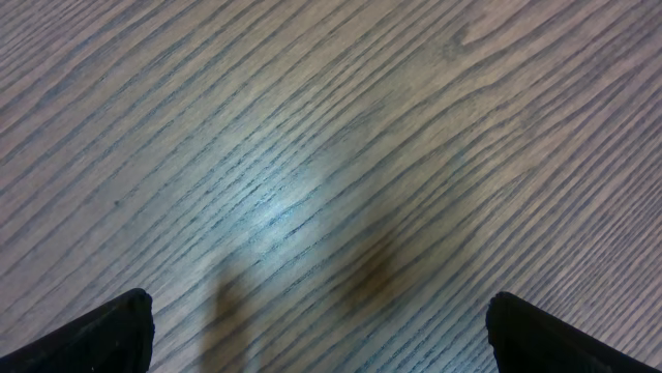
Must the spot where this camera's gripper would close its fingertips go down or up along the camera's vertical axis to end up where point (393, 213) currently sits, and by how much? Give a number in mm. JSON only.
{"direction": "up", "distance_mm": 22}

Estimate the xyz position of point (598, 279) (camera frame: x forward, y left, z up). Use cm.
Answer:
(14.8, -12.1, -4.2)

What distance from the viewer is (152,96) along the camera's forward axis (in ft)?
0.524

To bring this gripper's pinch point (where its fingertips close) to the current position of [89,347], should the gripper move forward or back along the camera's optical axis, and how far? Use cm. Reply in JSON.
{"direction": "back", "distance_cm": 2.6}

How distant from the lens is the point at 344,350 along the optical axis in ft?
0.471

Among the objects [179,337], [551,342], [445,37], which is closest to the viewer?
[551,342]

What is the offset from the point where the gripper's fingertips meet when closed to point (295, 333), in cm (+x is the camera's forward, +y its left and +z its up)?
(5.0, 1.4, -2.9)

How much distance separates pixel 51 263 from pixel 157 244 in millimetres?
48

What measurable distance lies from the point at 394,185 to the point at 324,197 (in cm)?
3.3

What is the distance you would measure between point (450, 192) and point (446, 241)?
0.023 metres

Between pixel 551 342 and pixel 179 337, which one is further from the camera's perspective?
pixel 179 337

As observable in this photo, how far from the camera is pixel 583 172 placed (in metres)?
0.155

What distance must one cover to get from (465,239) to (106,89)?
0.601 ft

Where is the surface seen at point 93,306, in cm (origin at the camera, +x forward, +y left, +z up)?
(14.6, 10.3, -5.3)

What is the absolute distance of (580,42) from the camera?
16.4 centimetres

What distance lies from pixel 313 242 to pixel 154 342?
0.265 feet

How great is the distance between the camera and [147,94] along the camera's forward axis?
16.0cm

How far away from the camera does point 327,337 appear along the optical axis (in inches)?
5.69

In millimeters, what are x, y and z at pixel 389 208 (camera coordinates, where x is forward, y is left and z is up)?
(153, -28, -11)

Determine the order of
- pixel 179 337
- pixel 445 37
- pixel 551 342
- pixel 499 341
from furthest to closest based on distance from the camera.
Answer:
pixel 445 37, pixel 179 337, pixel 499 341, pixel 551 342

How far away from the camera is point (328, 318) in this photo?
14.6 cm

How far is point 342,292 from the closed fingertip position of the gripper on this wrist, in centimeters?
5.4

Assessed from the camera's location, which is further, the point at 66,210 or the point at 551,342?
the point at 66,210

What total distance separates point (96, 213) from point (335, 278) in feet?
0.368

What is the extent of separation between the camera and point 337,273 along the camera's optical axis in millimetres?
148

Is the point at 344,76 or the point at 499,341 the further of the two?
the point at 344,76

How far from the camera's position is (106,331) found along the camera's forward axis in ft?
0.242
